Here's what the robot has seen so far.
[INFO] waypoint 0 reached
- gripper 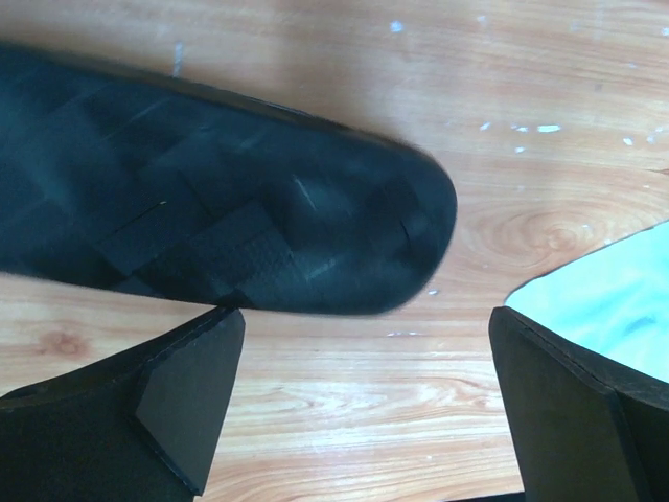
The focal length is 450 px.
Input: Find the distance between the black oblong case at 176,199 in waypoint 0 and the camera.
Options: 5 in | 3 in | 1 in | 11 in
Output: 5 in
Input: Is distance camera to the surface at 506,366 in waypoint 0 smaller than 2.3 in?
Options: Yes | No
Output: No
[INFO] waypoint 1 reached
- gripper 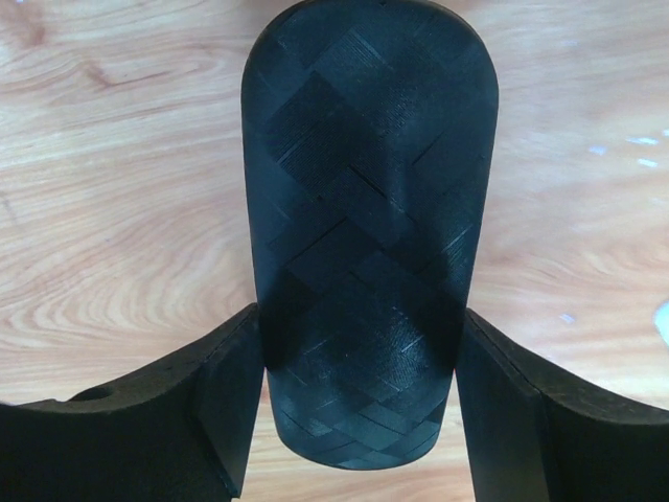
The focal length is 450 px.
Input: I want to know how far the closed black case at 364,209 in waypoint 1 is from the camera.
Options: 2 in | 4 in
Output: 4 in
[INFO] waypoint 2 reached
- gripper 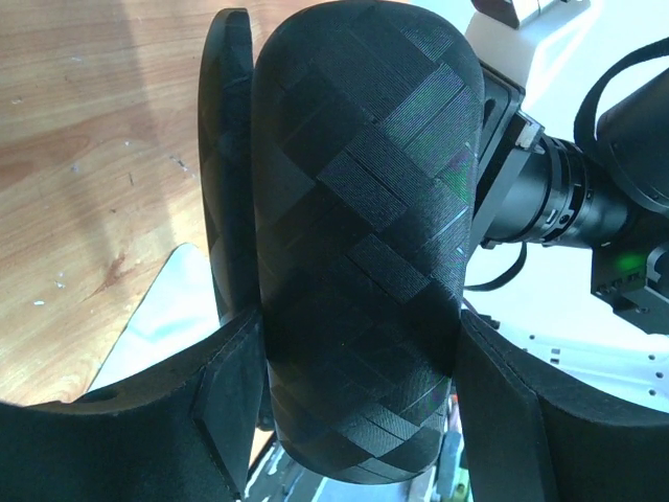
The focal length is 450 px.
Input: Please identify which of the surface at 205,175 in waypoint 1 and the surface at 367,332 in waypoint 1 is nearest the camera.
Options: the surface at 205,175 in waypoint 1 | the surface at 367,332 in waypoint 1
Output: the surface at 367,332 in waypoint 1
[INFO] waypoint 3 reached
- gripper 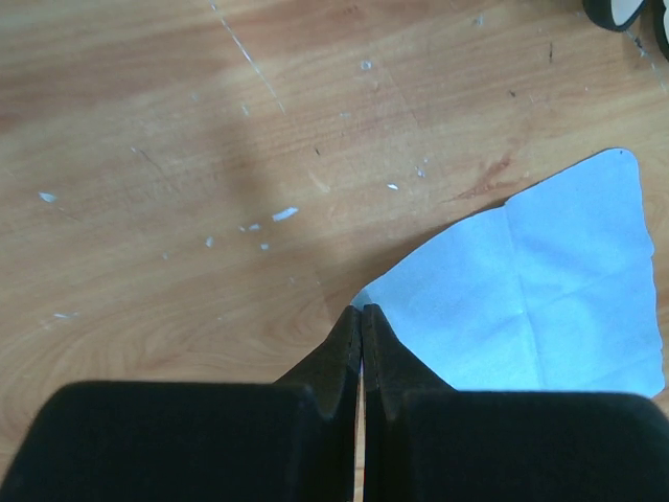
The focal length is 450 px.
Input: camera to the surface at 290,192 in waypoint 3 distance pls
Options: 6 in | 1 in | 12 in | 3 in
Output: 6 in
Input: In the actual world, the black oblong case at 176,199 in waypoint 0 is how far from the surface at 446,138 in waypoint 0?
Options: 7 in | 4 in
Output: 4 in
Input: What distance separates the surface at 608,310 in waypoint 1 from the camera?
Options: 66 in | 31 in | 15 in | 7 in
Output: 7 in
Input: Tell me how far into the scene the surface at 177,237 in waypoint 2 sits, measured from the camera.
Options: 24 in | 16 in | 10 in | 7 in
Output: 10 in
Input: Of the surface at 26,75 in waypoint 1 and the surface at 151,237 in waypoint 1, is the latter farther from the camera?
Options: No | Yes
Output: Yes
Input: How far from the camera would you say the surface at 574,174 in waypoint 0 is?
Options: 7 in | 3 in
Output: 7 in
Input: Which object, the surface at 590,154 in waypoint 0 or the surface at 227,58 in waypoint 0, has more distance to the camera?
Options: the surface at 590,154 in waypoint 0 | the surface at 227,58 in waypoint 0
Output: the surface at 590,154 in waypoint 0
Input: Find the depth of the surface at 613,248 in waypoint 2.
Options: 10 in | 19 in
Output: 10 in
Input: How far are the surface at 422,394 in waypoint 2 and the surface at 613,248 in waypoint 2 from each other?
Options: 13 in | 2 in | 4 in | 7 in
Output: 7 in
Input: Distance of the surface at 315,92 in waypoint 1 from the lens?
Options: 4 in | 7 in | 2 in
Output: 4 in
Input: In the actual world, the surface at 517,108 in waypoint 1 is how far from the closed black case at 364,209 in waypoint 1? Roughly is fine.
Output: 3 in
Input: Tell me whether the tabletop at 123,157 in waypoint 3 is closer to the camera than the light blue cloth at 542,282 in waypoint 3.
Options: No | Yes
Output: Yes
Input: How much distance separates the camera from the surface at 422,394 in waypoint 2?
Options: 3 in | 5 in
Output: 5 in
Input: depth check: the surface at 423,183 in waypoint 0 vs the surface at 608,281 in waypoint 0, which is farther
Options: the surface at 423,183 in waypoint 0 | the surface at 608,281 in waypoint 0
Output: the surface at 608,281 in waypoint 0
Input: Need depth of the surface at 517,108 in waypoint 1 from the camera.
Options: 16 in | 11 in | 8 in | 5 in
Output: 5 in
